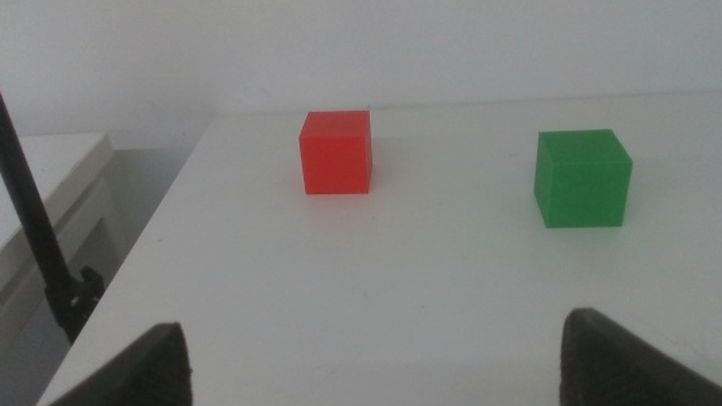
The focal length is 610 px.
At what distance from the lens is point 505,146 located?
1.805ft

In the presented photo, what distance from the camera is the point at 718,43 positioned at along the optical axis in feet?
1.941

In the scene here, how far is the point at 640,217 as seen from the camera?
427 mm

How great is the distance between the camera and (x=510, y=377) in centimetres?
31.7

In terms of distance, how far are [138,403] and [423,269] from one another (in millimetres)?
319

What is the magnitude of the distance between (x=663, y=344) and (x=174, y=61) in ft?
1.702

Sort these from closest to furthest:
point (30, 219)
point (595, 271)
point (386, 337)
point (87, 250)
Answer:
point (386, 337) → point (595, 271) → point (30, 219) → point (87, 250)

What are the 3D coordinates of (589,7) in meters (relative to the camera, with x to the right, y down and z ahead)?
(0.218, -0.187, 0.586)

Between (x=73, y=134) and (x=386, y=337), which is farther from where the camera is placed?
(x=73, y=134)

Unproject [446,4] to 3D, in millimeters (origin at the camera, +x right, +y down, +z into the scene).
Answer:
(82, -192, 592)

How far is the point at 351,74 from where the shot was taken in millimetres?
632

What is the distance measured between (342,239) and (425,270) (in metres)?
0.071

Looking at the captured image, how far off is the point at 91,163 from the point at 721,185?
1.809 ft

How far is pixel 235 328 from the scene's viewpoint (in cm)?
37.2

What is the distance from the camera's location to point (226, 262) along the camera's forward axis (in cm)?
43.2

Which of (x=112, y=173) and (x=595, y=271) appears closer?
(x=595, y=271)

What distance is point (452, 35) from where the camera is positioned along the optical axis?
0.606 metres

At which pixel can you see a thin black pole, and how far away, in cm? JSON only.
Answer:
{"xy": [11, 163], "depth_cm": 43.8}
